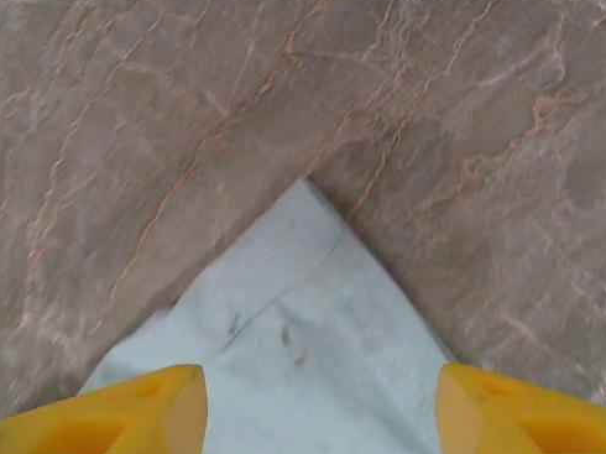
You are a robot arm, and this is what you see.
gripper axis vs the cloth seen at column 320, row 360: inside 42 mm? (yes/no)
yes

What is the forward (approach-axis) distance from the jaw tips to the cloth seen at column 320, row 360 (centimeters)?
about 4 cm

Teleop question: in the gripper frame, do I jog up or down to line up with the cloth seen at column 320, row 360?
down

